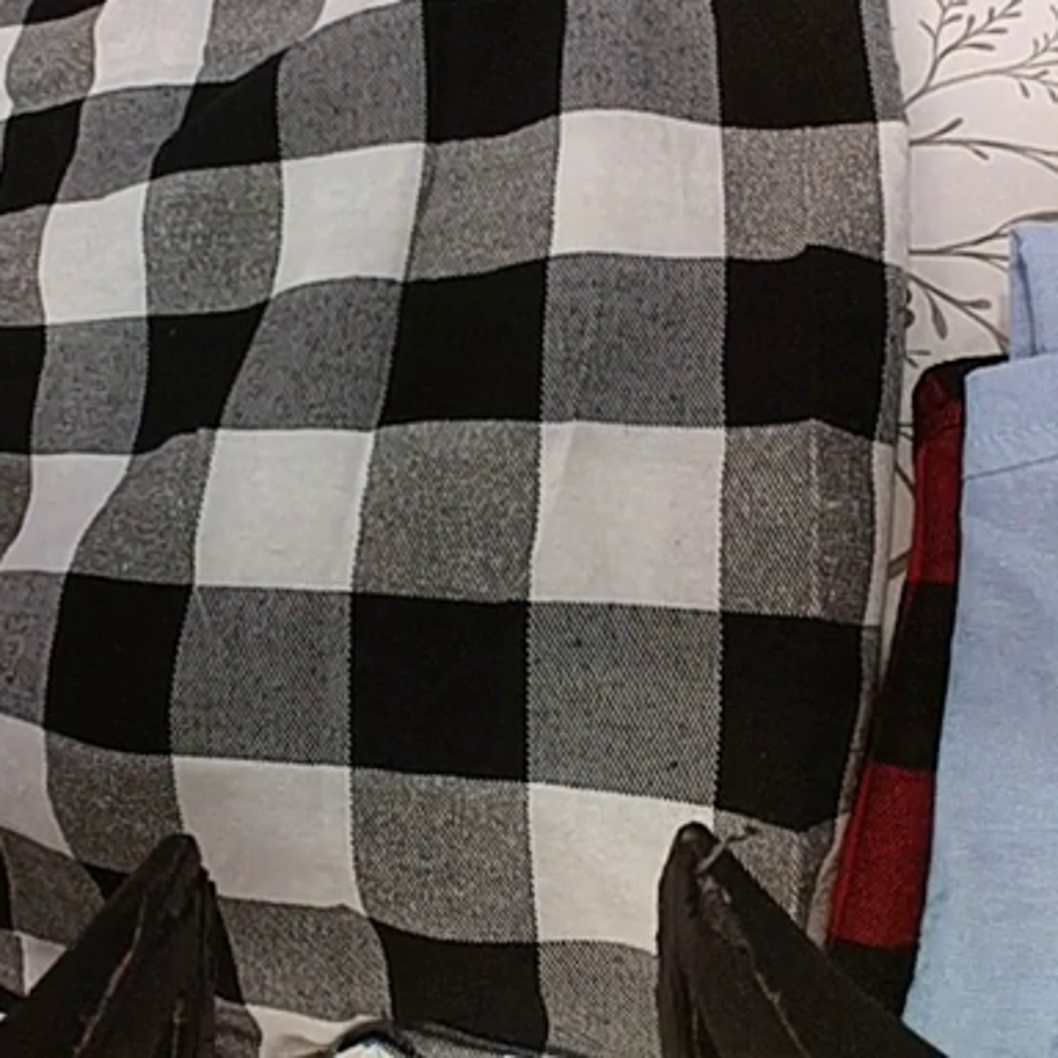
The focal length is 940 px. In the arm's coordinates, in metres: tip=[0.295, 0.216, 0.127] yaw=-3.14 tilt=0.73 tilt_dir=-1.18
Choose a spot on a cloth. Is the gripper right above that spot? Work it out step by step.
Cloth: at (301, 398)
Spot straight below the gripper: (583, 745)
Offset right in the image ≈ -0.063 m
Offset up in the image ≈ 0.078 m
Image right, in the arm's axes = (cos(yaw), sin(yaw)) = (cos(-3.14), sin(-3.14)) = (-1.000, -0.002)
Image up, in the arm's axes = (-sin(yaw), cos(yaw)) = (0.002, -1.000)
Move = offset right × image right + offset up × image up = -0.063 × (-1.000, -0.002) + 0.078 × (0.002, -1.000) = (0.063, -0.078) m
Target = tip + move = (0.295, 0.216) + (0.063, -0.078) = (0.358, 0.138) m
Distance to move = √(0.063² + (-0.078)²) = 0.100 m
Lined up (within 0.02 m)? 0.100 ≥ 0.02, so no
